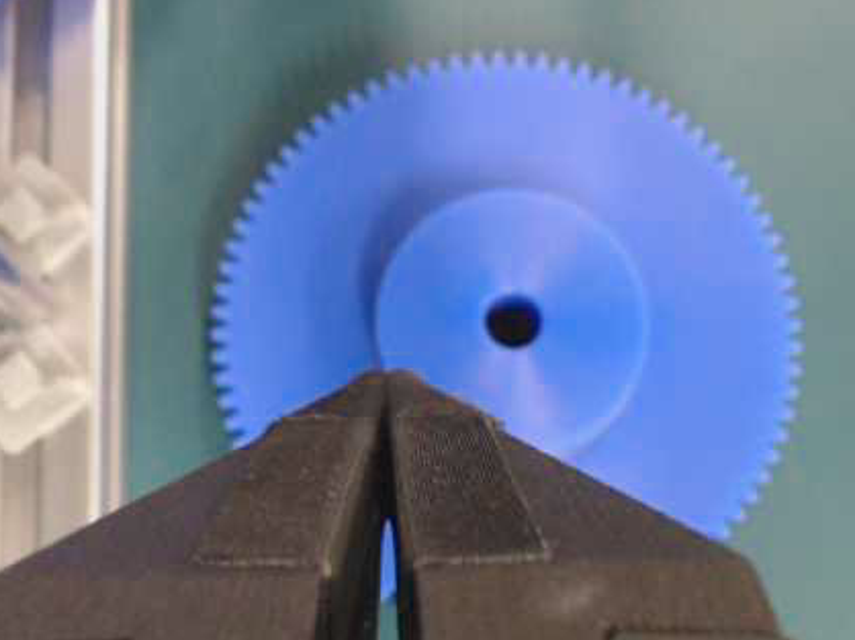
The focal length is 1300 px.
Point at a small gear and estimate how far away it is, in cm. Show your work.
Location: (508, 227)
Opposite edges: (240, 216), (799, 332)
Size in the image = sqrt((799 - 240)^2 + (332 - 216)^2) = 571 px
Physical size: about 12.4 cm
Depth = focal length * physical size / size in the image = 1300 * 12.4 / 571 = 28.2 cm
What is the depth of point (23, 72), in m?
0.281
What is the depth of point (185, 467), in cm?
28.4
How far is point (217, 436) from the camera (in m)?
0.286
